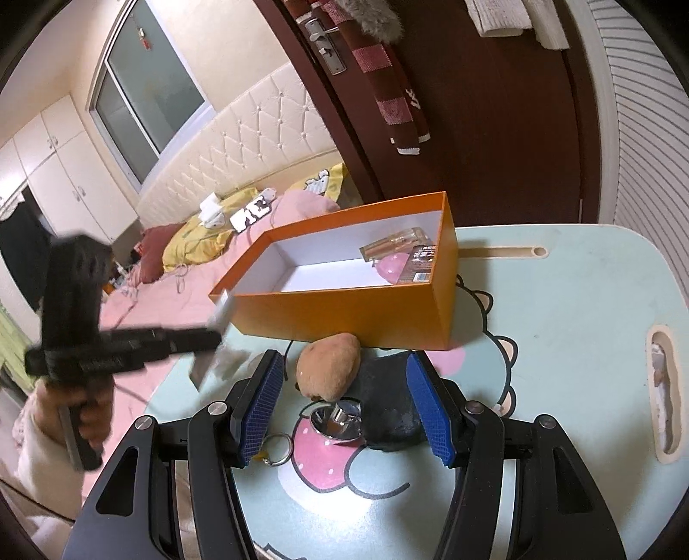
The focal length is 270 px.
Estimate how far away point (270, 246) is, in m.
0.34
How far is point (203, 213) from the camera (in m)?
0.99
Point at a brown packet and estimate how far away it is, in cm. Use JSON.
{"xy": [420, 265], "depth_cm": 22.6}
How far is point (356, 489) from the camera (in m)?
0.13
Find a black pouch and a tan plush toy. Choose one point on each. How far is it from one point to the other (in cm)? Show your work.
Black pouch: at (388, 405), depth ≈ 13.8 cm
Tan plush toy: at (330, 364), depth ≈ 18.0 cm
Offset across the image ≈ 3.7 cm
Depth offset = 18.0 - 13.8 = 4.2 cm
Distance = √(offset across the image² + depth offset²) = √(3.7² + 4.2²) = 5.6 cm
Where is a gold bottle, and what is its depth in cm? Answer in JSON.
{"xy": [394, 244], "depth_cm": 26.4}
